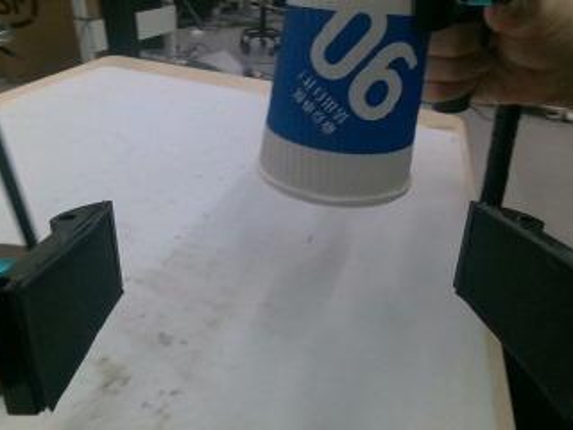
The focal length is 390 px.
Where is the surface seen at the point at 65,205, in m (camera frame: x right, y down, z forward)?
(-0.169, -0.008, 0.282)

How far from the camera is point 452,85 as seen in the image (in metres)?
0.24

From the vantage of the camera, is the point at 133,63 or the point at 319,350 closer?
the point at 319,350

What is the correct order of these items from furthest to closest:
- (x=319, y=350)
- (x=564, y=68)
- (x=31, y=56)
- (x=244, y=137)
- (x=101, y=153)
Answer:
(x=31, y=56)
(x=244, y=137)
(x=101, y=153)
(x=564, y=68)
(x=319, y=350)

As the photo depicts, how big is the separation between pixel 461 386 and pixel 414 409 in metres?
0.03

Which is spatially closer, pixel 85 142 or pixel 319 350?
pixel 319 350

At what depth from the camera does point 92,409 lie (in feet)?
0.55

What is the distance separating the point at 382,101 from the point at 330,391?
0.14 meters

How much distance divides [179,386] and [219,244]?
0.10 meters

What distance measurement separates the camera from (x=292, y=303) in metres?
0.23

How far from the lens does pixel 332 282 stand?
0.25 meters

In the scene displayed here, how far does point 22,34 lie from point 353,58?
2.58m

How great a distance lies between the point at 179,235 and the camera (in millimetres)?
268

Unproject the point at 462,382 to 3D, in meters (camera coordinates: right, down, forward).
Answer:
(0.088, 0.085, 0.204)

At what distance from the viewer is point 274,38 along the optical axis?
3.25m

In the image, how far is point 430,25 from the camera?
15.0 centimetres

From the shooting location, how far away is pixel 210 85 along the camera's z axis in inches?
20.97
